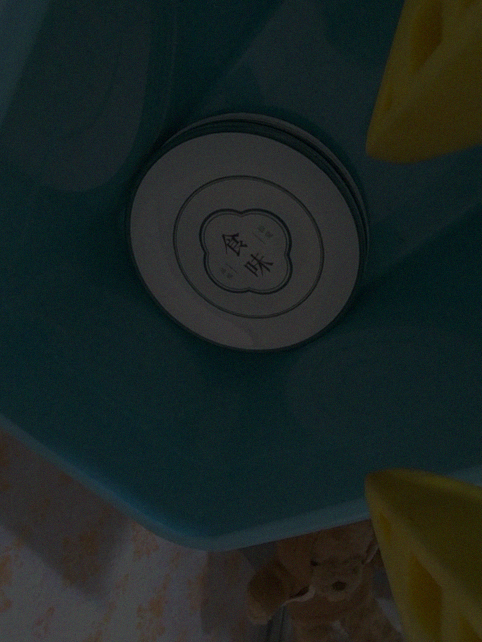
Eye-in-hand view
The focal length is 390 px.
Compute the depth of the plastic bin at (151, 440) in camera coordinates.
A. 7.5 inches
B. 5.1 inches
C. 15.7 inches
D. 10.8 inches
D
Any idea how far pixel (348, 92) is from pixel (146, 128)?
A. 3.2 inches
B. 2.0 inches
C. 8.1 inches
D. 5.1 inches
D
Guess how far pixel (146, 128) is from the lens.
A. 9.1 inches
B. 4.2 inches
A
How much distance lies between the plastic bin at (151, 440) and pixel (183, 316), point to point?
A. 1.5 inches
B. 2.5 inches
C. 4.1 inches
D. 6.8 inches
C
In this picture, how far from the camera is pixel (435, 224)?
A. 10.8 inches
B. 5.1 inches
A
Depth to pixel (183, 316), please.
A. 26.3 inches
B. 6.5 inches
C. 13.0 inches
C
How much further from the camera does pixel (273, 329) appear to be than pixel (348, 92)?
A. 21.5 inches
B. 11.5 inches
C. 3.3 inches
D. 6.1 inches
C
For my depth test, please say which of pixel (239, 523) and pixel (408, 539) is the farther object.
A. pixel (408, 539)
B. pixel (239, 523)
B
